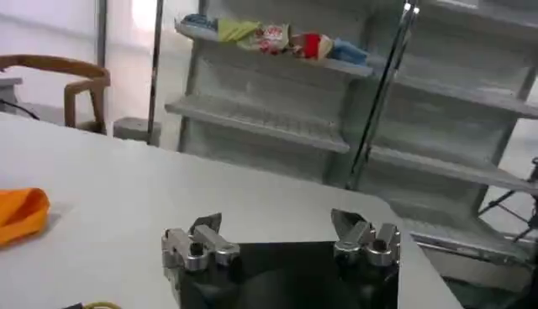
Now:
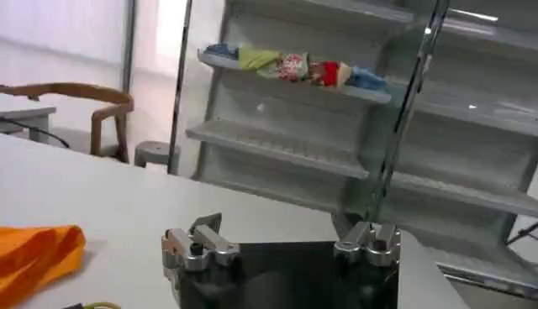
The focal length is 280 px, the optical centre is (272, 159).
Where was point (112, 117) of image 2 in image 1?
[86, 92]
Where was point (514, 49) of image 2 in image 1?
[493, 22]
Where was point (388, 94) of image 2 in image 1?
[369, 68]
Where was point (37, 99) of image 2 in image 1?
[3, 71]
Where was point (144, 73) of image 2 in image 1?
[119, 46]
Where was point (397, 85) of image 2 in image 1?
[378, 58]
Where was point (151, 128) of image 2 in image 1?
[130, 104]
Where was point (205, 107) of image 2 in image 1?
[185, 81]
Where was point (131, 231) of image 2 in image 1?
[100, 196]
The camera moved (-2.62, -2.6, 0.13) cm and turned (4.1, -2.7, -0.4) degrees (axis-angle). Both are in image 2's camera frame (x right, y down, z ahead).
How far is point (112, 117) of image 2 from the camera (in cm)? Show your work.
Same point in image 1: (86, 92)
Lens distortion: small
With the camera's turn undone = (86, 92) rotated by (-4.1, 2.7, 0.4) degrees = (107, 113)
Parallax in x = 107 − 112 = -5 px, too small to triangulate
Estimated depth ≈ 189.1 cm
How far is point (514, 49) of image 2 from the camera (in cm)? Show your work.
Same point in image 1: (493, 22)
Lens distortion: small
With the camera's turn undone = (493, 22) rotated by (-4.1, 2.7, 0.4) degrees = (508, 43)
Parallax in x = 508 − 514 = -6 px, too small to triangulate
Estimated depth ≈ 114.5 cm
